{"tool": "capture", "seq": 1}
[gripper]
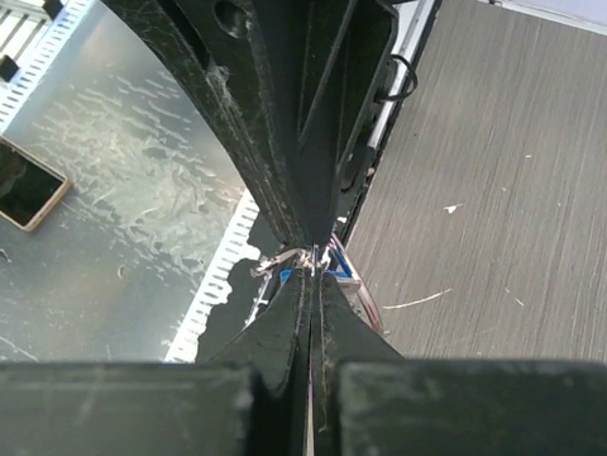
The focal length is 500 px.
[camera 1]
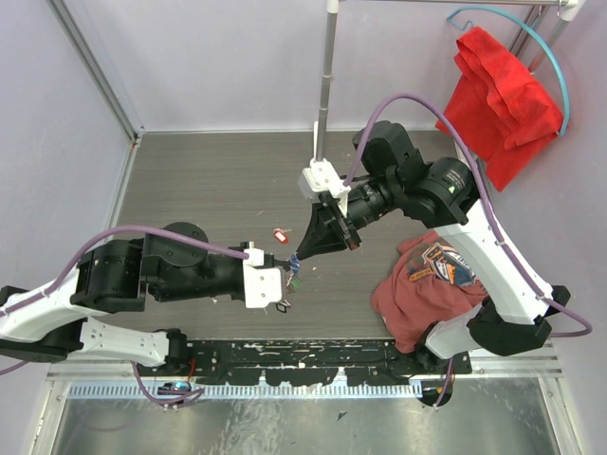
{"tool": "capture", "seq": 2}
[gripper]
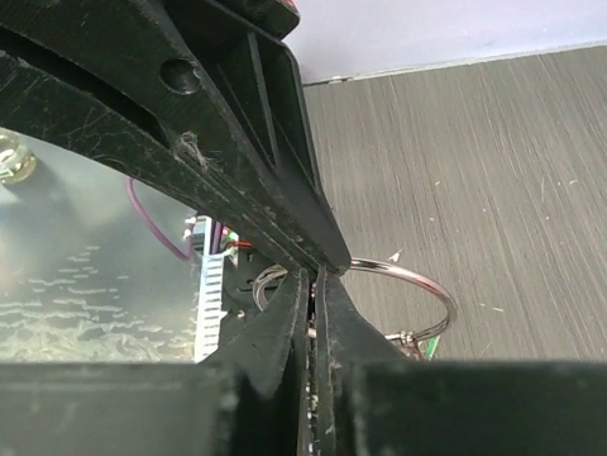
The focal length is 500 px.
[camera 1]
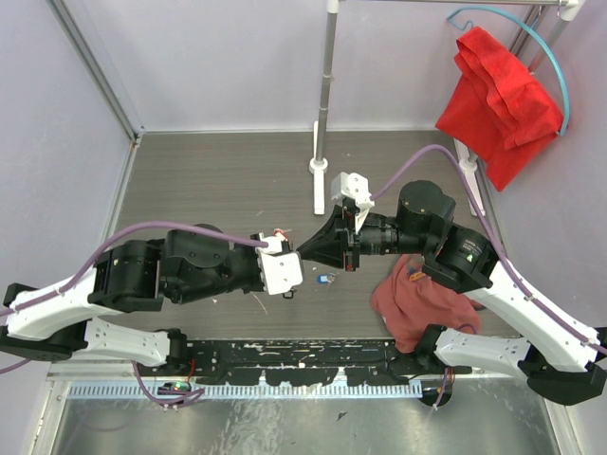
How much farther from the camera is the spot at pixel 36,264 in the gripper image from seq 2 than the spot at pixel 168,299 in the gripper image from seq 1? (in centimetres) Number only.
10.4
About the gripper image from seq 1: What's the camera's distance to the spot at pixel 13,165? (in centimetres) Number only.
62.8
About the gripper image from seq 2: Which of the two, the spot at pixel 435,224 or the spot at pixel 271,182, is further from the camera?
spot at pixel 435,224
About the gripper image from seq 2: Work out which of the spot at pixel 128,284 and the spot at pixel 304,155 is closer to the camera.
spot at pixel 304,155
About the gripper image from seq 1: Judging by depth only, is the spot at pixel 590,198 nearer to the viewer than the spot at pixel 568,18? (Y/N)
Y
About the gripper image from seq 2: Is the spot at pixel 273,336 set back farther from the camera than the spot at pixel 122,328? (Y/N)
N
